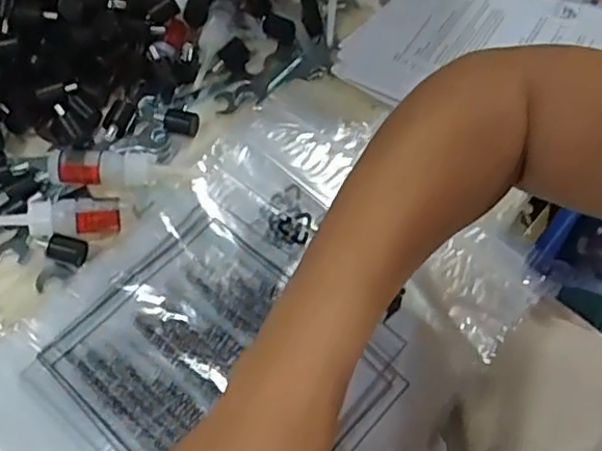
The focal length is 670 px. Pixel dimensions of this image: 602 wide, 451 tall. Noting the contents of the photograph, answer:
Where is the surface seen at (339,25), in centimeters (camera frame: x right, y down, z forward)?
(3.6, -18.6, 62.2)

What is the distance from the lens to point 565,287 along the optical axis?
0.96m

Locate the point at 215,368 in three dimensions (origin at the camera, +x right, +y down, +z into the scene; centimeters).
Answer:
(-5.5, 9.3, 43.2)

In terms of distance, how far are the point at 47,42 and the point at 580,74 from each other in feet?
1.33

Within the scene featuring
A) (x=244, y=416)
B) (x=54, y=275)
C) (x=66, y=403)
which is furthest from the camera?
(x=54, y=275)

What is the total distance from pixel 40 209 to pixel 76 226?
2.7 centimetres

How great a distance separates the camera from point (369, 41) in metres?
0.57

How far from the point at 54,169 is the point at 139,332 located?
0.458ft

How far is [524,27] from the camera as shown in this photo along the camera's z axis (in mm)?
584

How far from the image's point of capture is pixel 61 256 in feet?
1.54

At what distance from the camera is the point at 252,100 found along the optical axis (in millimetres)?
549

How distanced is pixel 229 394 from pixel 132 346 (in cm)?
21.8

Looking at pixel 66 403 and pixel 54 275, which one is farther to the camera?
pixel 54 275

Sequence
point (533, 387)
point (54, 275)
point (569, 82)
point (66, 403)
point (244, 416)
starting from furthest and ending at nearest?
point (533, 387) > point (54, 275) > point (66, 403) > point (569, 82) > point (244, 416)

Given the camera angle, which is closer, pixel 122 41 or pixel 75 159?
pixel 75 159

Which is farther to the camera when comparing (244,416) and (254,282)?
(254,282)

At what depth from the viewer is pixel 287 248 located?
47.8cm

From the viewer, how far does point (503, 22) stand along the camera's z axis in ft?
1.93

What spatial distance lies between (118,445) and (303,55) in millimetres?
347

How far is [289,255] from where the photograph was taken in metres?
0.47

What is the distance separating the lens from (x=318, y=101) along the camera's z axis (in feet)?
1.79

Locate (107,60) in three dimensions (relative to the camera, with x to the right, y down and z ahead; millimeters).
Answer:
(-158, -134, 542)

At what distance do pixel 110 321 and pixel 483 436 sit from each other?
1.001 feet
